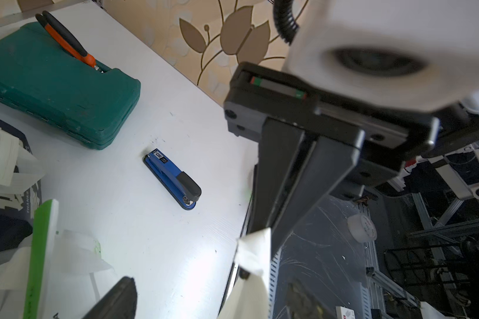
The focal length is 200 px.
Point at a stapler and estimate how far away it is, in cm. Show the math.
Pixel: (185, 190)
Edge pixels: (151, 151), (195, 202)
Span in pixels = sqrt((195 - 151)^2 + (202 - 151)^2) = 67 px
Physical span ≈ 14.6 cm
Depth = focal length * physical span / span in pixels = 200 * 14.6 / 67 = 43.6 cm
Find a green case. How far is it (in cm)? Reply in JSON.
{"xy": [24, 72], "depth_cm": 35.7}
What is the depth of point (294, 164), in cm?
11.6
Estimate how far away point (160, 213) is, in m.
0.427
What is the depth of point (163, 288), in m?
0.371
